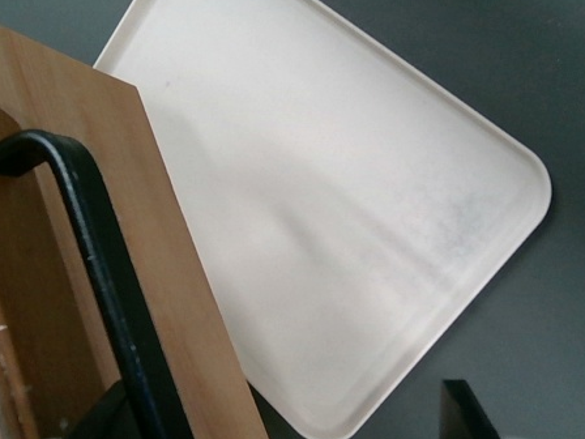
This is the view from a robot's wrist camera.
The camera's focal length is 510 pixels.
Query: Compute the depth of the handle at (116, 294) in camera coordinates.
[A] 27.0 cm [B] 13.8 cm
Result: [B] 13.8 cm
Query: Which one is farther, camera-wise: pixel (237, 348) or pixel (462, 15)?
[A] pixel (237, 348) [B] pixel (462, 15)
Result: [A] pixel (237, 348)
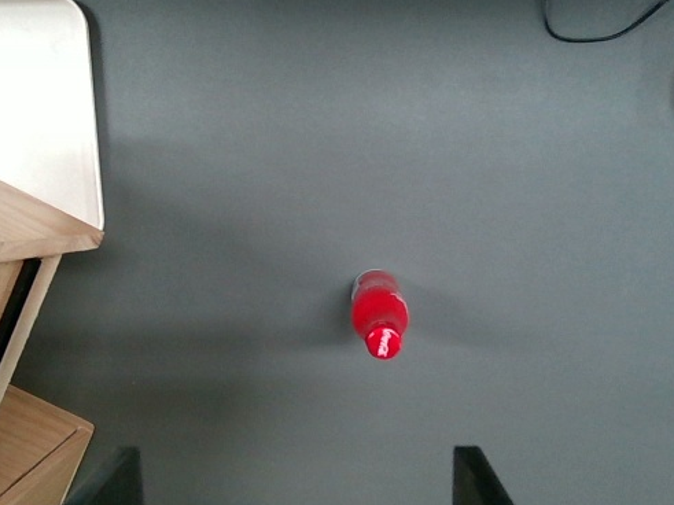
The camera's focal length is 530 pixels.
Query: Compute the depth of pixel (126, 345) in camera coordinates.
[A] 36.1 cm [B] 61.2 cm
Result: [B] 61.2 cm
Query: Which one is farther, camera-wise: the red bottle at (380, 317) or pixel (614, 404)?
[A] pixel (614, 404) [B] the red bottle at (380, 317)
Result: [A] pixel (614, 404)
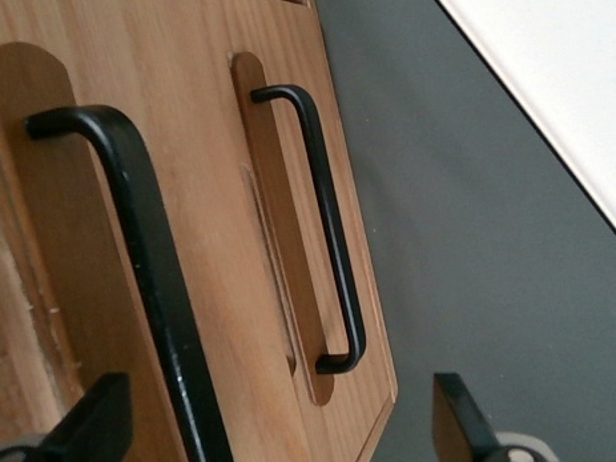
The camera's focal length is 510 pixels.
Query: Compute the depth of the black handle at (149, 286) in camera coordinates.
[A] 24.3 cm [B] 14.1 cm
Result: [B] 14.1 cm
